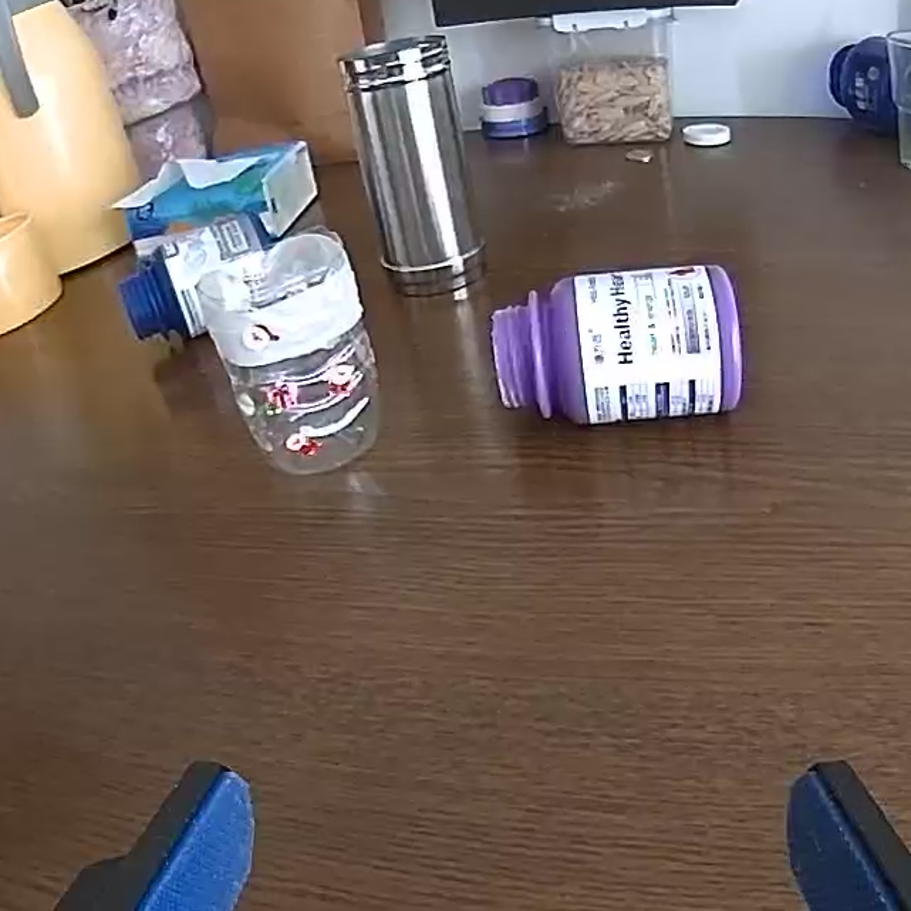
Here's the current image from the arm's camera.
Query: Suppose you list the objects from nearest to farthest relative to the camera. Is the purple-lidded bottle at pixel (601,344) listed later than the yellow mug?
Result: no
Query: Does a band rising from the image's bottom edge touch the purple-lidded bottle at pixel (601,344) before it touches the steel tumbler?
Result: yes
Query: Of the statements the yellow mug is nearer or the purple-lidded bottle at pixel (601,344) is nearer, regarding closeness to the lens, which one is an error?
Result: the yellow mug is nearer
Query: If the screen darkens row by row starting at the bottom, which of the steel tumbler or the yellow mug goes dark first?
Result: the yellow mug
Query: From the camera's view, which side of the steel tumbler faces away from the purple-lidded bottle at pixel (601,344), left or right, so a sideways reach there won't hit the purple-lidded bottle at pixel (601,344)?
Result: left
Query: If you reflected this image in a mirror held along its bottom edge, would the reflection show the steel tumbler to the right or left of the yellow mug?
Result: right
